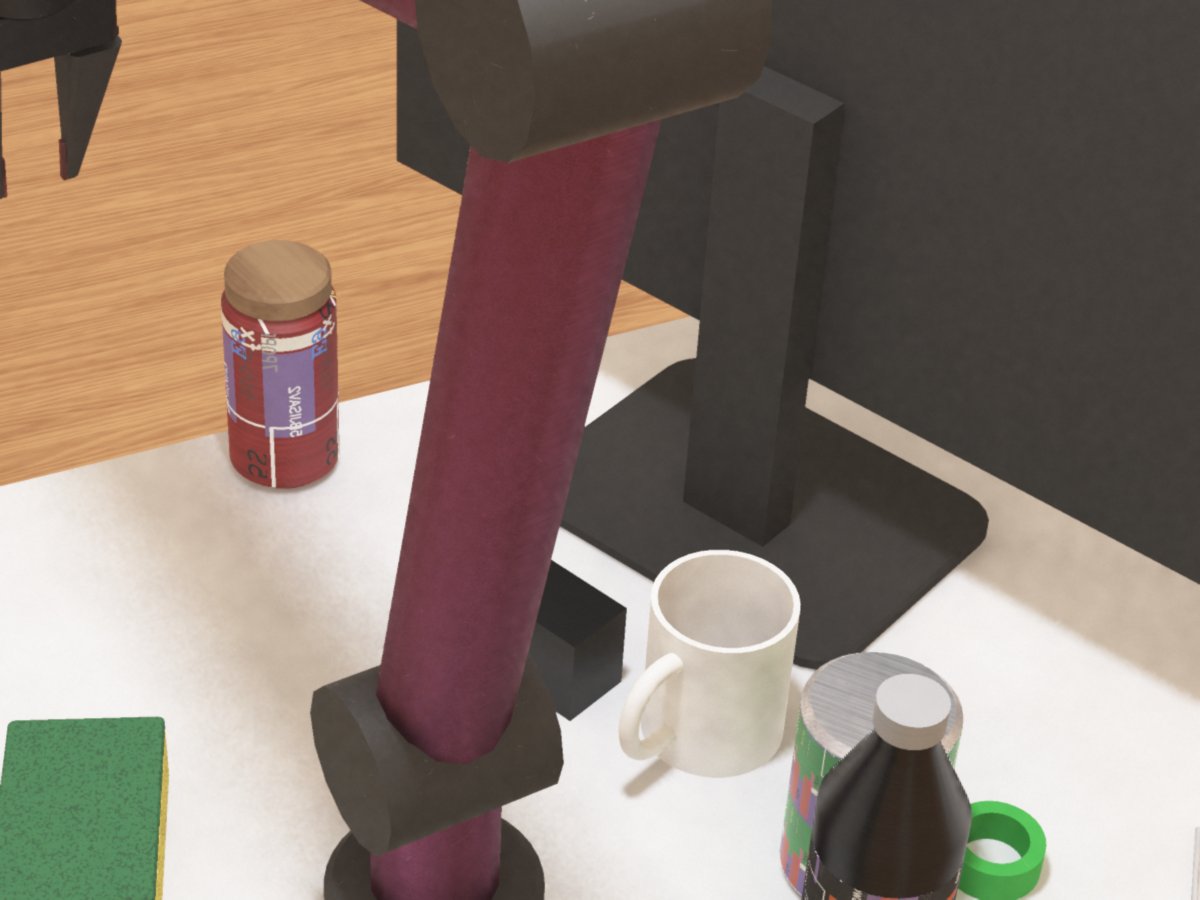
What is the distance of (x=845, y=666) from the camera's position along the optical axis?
1191 mm

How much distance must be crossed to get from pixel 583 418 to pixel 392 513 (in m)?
0.501

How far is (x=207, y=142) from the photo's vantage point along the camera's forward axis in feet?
9.304

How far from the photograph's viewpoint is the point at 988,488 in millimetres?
1464

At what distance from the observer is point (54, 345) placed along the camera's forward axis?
2.549 metres

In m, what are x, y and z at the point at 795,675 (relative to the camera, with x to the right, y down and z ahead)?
(0.101, 0.116, 1.341)

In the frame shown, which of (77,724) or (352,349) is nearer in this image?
(77,724)

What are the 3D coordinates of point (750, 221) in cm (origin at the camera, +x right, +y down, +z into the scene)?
(7.5, -11.3, 128.7)

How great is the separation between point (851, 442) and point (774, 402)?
0.475 feet

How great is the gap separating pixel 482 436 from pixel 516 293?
0.252ft

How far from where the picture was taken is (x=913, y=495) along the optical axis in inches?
56.70

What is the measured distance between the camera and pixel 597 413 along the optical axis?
4.914 ft

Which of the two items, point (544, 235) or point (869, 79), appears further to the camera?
point (869, 79)

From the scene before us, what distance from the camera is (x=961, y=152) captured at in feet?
3.978

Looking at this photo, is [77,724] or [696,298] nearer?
[77,724]

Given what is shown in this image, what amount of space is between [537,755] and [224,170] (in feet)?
5.857

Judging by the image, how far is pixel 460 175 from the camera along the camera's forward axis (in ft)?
4.785
